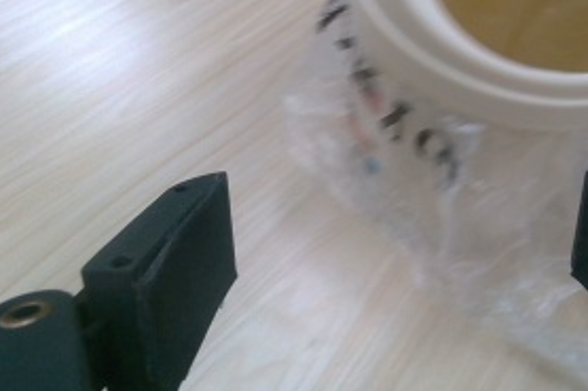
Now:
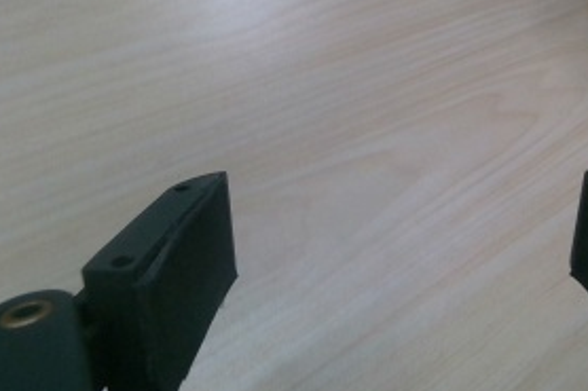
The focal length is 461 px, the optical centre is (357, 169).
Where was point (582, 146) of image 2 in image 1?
[343, 383]
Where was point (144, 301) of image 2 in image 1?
on the gripper
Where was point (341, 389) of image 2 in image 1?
out of view
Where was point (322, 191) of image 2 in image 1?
out of view
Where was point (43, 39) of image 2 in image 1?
out of view
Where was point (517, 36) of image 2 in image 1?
[261, 246]
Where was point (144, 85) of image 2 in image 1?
out of view
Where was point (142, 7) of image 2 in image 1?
out of view
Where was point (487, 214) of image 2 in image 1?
out of view
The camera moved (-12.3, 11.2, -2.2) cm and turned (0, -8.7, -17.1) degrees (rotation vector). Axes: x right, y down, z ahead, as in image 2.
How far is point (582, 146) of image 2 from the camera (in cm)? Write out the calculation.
Same point in image 1: (343, 383)
Lens distortion: small
Without the rotation = (343, 383) rotated by (0, 8.7, 17.1) degrees = (350, 379)
Disparity in y = 379 - 146 = 233 px
Pixels from centre = 379 - 169 = 210 px
Depth = (focal length * move down - pixels from centre * move ahead) / disparity = (461 * 11.2 - 210 * (-2.2)) / 233 = (5163.2 - (-462)) / 233 = 5625.2 / 233 = 24.1 cm
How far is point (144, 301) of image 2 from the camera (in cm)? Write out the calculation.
Same point in image 1: it moves with the camera, so can't triangulate
Depth ≈ 6.5 cm
